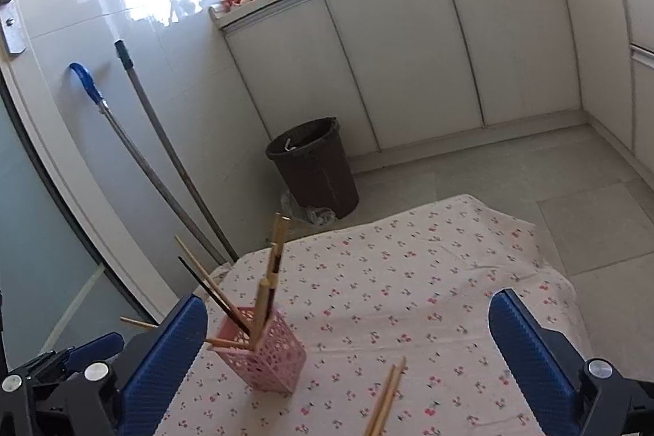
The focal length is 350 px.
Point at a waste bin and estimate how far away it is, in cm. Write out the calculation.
Position in the image: (309, 157)
Edges: (284, 180), (347, 163)
Span in the image = sqrt((347 - 284)**2 + (180 - 163)**2) = 65 px
Real span ~ 21.3 cm
Depth = focal length * real span / span in the image = 350 * 21.3 / 65 = 114.7 cm
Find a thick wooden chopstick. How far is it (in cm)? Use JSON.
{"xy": [398, 371], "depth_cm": 37.9}
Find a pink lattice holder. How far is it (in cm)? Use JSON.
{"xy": [271, 366], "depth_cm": 37.4}
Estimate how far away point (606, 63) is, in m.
0.778
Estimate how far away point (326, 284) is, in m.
0.546
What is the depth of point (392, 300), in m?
0.469
